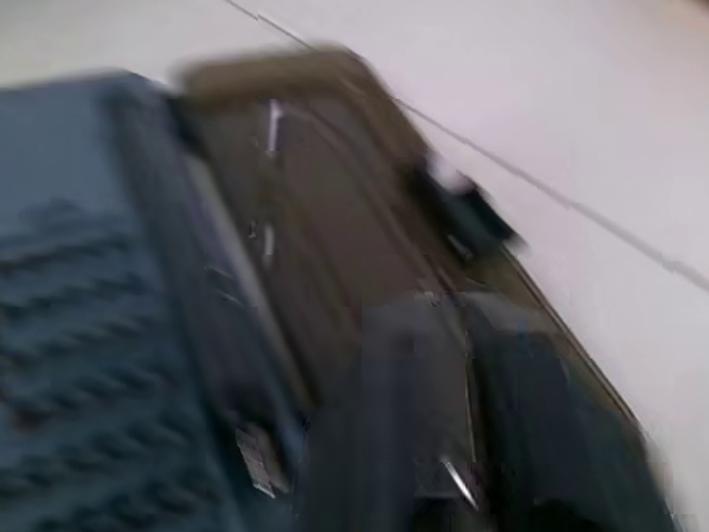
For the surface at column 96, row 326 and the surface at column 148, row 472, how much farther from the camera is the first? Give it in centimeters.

2.1

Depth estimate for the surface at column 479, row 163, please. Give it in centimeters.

27.5

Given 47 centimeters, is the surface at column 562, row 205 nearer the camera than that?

yes

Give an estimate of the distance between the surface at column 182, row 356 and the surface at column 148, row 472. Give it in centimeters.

3.0

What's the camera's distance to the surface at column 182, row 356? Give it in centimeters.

15.9

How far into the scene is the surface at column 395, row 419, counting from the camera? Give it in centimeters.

6.5

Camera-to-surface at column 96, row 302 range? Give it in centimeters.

16.6

